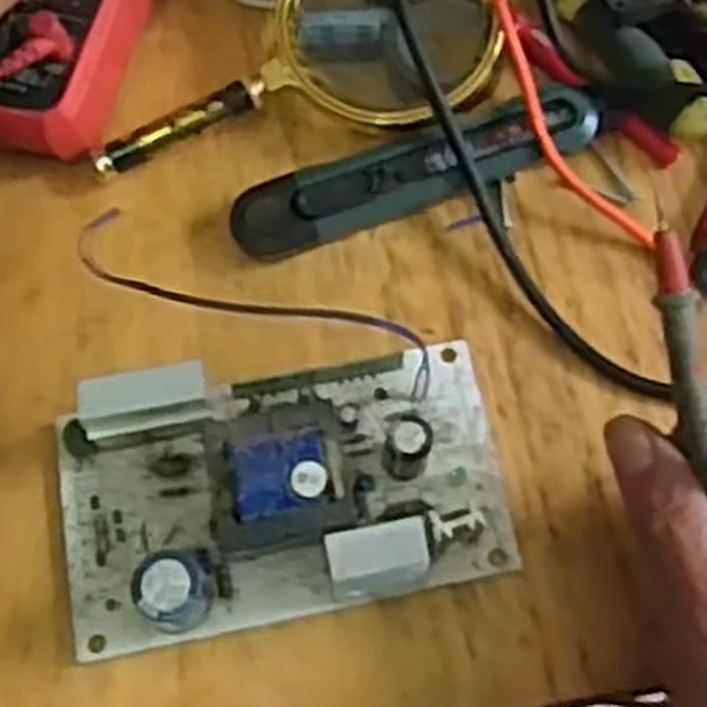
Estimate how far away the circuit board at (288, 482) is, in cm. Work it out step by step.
Opposite edges: (61, 529), (495, 444)
Real size across the view: about 14.9 cm
Size in the image = sqrt((495 - 61)^2 + (529 - 444)^2) = 442 px
Focal length: about 1190 px
Depth = focal length * real size / size in the image = 1190 * 14.9 / 442 = 40.1 cm
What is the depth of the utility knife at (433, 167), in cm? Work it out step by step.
Opposite edges: (231, 234), (598, 112)
Real size across the view: about 15.1 cm
Size in the image = sqrt((598 - 231)^2 + (234 - 112)^2) = 387 px
Depth = focal length * real size / size in the image = 1190 * 15.1 / 387 = 46.4 cm
